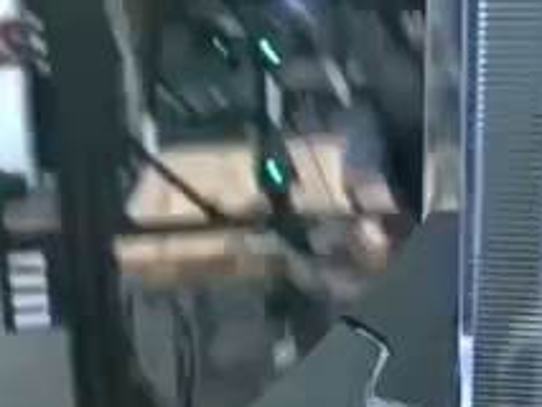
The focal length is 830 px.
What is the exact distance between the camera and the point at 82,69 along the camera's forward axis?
2.179 feet

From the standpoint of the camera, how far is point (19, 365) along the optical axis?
3.032m

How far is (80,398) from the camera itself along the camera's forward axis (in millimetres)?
729

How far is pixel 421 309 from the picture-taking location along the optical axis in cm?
7.7

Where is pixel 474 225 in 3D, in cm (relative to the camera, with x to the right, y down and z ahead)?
(1.8, 0.2, 7.2)

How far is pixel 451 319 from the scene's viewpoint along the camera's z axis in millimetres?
75

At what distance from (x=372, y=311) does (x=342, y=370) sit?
0.011 metres

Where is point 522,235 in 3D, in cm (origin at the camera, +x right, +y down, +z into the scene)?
(2.2, 0.3, 7.1)

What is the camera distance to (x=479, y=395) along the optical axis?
74 millimetres

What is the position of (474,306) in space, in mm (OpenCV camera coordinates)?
(18, 9, 73)

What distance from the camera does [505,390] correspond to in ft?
0.242

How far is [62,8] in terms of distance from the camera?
0.652 m

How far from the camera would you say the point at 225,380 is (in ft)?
8.847
